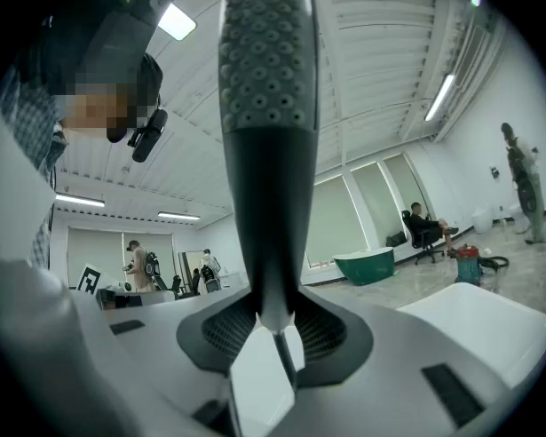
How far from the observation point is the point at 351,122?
80.42 inches

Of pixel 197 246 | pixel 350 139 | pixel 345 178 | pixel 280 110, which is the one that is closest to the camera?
pixel 280 110

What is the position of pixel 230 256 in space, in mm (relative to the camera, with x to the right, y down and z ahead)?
(-1499, 1326, 4501)

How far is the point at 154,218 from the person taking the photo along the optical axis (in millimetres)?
3652

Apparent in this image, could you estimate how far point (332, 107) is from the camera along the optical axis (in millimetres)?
1743

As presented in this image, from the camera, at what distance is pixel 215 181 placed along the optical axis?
2.96m

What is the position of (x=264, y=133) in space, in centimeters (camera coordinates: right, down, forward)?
(-0.9, -8.4, 12.0)

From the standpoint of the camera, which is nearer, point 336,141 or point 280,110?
point 280,110

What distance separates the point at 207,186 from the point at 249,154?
3420 millimetres

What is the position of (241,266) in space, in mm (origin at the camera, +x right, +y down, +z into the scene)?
(-1034, 1579, 4255)

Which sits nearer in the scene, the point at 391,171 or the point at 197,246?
the point at 391,171

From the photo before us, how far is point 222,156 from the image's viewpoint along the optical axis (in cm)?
213.8

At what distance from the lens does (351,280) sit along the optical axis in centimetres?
251.5

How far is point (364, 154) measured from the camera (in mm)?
2803

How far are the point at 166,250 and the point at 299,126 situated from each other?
561.3 centimetres

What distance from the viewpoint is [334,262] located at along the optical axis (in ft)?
10.73

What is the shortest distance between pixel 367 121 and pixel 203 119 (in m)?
2.99

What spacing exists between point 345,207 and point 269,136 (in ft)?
12.21

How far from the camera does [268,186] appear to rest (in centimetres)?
12.7

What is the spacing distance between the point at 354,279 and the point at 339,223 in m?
1.48

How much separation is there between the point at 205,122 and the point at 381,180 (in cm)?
399.6

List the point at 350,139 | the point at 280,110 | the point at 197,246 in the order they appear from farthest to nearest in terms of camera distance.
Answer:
the point at 197,246, the point at 350,139, the point at 280,110

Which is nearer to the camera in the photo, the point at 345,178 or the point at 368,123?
the point at 368,123
